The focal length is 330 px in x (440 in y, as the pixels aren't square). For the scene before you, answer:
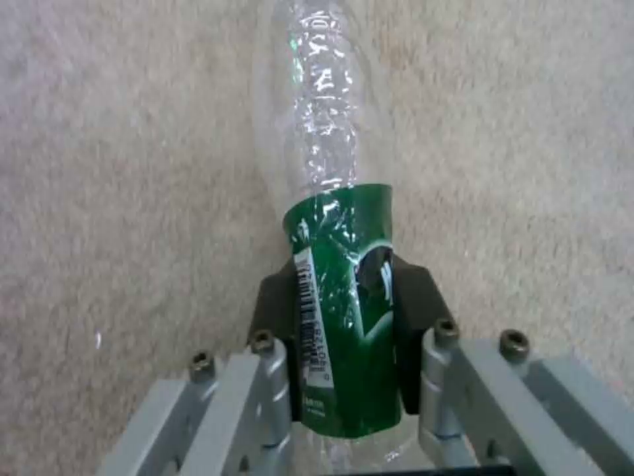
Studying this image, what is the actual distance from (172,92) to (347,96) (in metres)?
0.081

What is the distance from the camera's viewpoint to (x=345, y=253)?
0.104 meters

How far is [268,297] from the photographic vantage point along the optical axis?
0.340 ft

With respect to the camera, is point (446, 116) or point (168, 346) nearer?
point (168, 346)

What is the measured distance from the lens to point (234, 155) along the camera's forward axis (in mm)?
150

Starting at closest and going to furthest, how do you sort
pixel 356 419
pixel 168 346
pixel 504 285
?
1. pixel 356 419
2. pixel 168 346
3. pixel 504 285

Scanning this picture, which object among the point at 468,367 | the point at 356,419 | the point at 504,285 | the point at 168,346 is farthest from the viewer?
the point at 504,285

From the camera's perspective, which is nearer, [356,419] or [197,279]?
[356,419]

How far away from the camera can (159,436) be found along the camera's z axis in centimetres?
6.7

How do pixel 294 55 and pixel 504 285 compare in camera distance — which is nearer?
pixel 294 55

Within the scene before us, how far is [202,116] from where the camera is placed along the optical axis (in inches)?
5.81

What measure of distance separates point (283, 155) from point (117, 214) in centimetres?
7.3

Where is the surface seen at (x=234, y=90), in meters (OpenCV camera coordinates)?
(-0.039, -0.051, 0.154)

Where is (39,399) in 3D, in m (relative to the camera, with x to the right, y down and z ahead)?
(-0.100, 0.045, 0.118)

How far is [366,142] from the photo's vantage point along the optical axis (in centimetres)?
11.4

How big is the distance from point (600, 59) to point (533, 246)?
0.440 feet

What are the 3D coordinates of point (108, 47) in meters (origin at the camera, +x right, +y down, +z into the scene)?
(-0.090, -0.060, 0.140)

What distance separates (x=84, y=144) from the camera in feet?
0.434

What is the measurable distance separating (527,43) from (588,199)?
8.8cm

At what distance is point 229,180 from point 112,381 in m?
0.076

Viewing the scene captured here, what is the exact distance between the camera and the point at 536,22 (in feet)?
0.729

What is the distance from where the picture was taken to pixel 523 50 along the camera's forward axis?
21.5 centimetres

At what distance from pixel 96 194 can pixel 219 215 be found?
48mm
